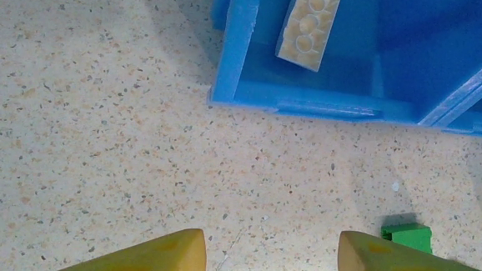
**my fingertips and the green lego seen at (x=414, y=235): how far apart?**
I'd put it at 22.2 centimeters.

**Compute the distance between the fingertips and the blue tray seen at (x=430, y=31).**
The gap is 18.7 centimeters.

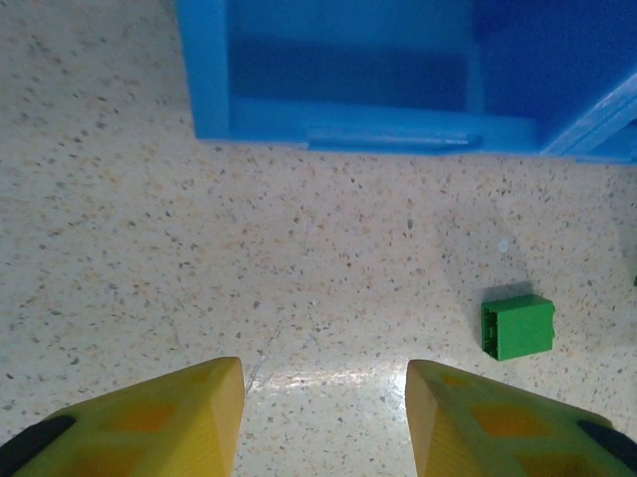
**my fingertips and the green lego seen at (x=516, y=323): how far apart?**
I'd put it at 17.5 centimeters.

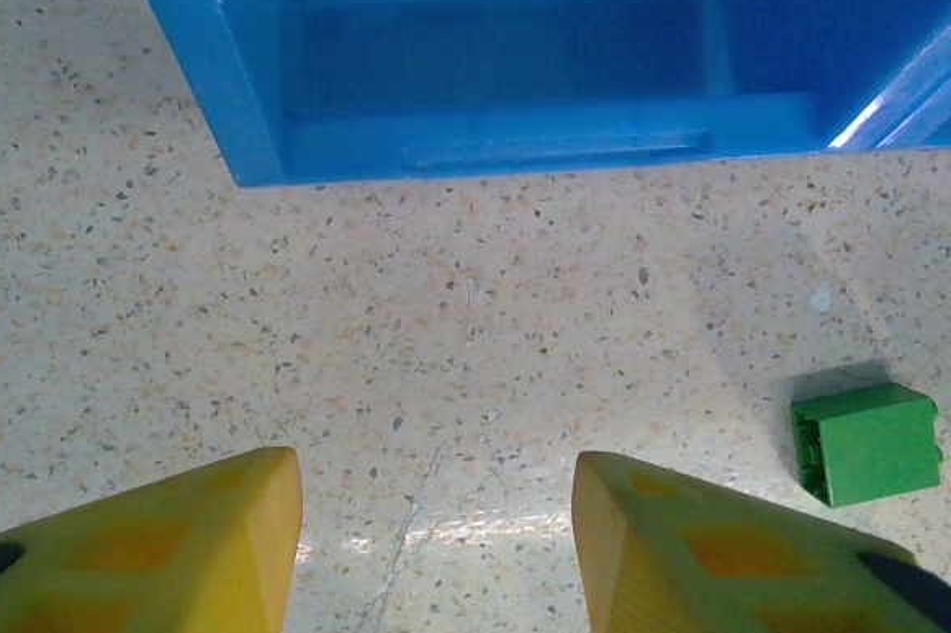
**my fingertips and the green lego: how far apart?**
I'd put it at 18.3 centimeters.

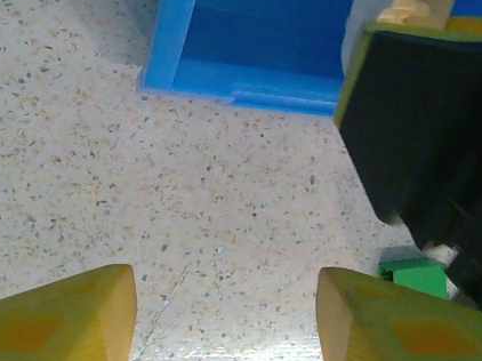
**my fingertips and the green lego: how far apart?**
I'd put it at 22.1 centimeters.

